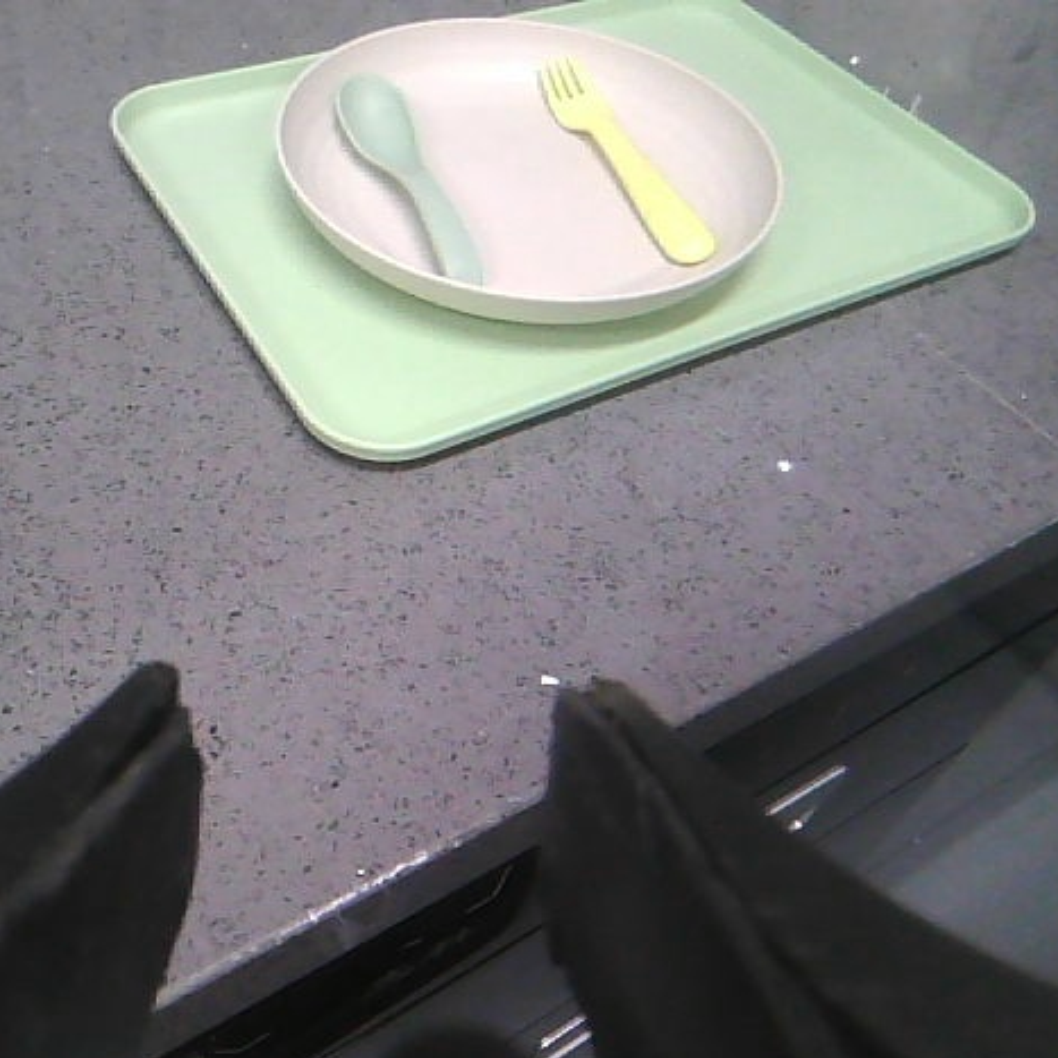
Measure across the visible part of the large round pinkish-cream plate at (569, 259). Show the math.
True size ≈ 21.6 cm
Edges: (276, 135), (778, 207)
Size in pixels = √((778 - 276)² + (207 - 135)²) = 507 px
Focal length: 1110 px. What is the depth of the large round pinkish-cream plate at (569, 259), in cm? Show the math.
Distance from the camera = focal length × true size / size in pixels = 1110 × 21.6 / 507 = 47.3 cm
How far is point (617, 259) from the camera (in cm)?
48.1
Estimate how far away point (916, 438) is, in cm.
42.7
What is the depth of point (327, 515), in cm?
38.2
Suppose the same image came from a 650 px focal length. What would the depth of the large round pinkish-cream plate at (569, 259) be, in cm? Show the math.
Distance from the camera = focal length × true size / size in pixels = 650 × 21.6 / 507 = 27.7 cm
